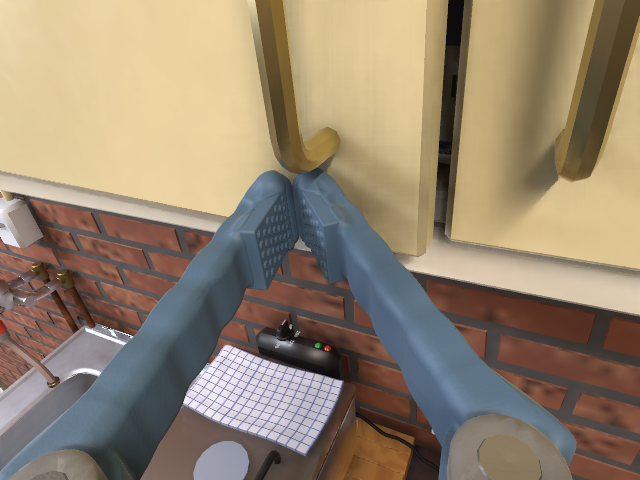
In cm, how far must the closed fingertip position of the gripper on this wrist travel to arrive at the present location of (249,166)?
2.7

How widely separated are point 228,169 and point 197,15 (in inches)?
2.44

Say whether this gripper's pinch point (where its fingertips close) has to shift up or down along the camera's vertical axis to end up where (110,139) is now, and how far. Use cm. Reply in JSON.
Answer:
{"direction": "up", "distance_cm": 3.7}

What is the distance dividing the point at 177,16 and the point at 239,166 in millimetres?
62

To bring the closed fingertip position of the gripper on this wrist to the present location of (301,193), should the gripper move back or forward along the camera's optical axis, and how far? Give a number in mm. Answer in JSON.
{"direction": "back", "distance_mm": 19}

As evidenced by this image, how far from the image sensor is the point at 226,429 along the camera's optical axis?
22.27 inches

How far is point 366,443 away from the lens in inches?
27.42

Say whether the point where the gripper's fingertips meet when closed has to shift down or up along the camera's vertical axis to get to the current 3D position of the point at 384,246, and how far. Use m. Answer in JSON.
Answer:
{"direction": "down", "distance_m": 0.018}

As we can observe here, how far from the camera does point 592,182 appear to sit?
0.456 feet

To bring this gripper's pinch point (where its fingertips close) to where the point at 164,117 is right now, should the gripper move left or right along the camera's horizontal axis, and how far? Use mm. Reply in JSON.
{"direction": "left", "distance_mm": 61}

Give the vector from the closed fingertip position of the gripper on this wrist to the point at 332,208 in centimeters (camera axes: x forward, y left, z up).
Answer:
(-3.4, -1.4, -0.5)

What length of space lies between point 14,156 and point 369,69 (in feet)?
0.847

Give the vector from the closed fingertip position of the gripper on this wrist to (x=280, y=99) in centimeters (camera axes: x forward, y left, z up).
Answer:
(-5.6, 0.1, 2.4)

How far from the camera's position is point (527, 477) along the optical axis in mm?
63

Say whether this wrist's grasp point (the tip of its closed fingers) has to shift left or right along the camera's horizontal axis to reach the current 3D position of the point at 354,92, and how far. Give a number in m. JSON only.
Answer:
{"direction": "right", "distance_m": 0.022}

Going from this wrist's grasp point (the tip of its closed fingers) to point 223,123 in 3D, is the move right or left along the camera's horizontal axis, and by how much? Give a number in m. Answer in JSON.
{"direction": "left", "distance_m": 0.031}

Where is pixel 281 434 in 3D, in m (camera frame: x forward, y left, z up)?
(0.546, 0.050, -0.254)

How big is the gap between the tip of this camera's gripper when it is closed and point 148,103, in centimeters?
8.4

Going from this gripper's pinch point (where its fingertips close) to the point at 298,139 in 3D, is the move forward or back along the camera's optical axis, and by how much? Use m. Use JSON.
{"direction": "back", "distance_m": 0.048}

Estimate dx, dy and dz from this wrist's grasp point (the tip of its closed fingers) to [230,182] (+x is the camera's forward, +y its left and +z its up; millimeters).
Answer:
(18, 31, 11)
